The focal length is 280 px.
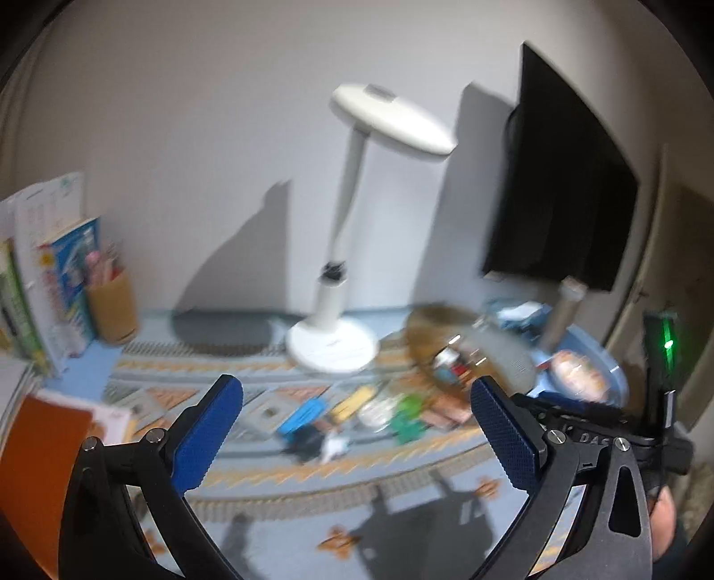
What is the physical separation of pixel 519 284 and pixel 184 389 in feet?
2.815

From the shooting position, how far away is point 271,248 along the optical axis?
477 millimetres

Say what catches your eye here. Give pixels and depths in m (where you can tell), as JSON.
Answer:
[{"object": "brown pencil cup", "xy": [112, 304]}, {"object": "bowl", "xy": [429, 321], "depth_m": 0.540}, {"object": "black screen", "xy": [558, 201], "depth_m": 0.486}, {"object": "orange notebook", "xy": [45, 446]}]

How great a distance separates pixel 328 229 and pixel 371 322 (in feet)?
0.704

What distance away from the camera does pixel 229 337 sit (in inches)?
17.95

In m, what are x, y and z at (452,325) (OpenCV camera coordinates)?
(0.210, 0.060, 0.559)

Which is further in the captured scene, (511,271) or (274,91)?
(511,271)

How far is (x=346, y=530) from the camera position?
0.685 feet

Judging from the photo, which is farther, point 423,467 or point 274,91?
point 274,91

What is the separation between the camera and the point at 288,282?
0.519 meters

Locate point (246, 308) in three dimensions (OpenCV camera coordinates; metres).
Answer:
(-0.214, 0.022, 0.517)

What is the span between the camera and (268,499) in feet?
0.739

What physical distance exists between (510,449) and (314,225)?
46.4cm

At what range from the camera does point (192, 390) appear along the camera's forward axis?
332 millimetres

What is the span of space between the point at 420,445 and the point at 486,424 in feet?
0.918

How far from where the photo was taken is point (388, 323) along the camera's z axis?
0.591 meters

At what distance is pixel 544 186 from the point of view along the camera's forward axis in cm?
45.5

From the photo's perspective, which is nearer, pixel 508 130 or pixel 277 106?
pixel 277 106
